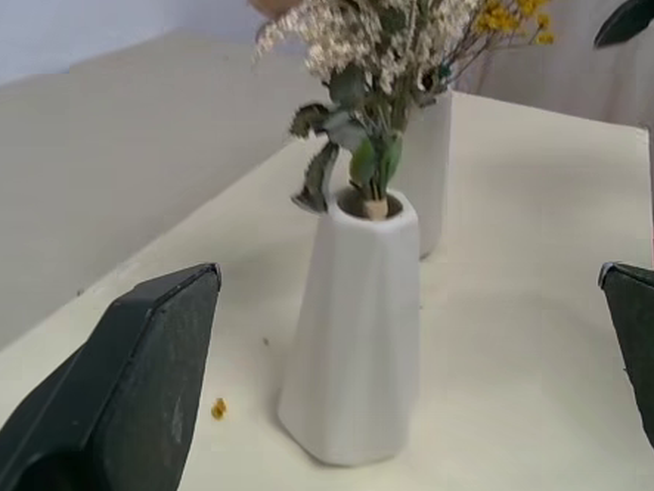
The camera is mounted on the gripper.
Question: Which has the lower depth value, the tiny orange fleck @ (219,409) or the narrow vase @ (353,335)?
Answer: narrow vase

Question: How far into the scene is the spot at pixel (248,174), counting from the camera (centimetres)? Just the number.
Answer: 58.6

Question: Which object lies further away from the lens, the spot at pixel (405,28) or the spot at pixel (417,323)?
Answer: spot at pixel (417,323)

Question: Work out which of the spot at pixel (412,425) and the spot at pixel (278,161) is closer to the camera.
Answer: spot at pixel (412,425)

Question: From this vantage point, how far off is the spot at pixel (529,401) (centimetres)? Just the number.
Answer: 35.5

Question: Checking: how far is the narrow vase @ (353,335) from the tiny orange fleck @ (219,409) (centimetres)? Just the number.
Answer: 10.8

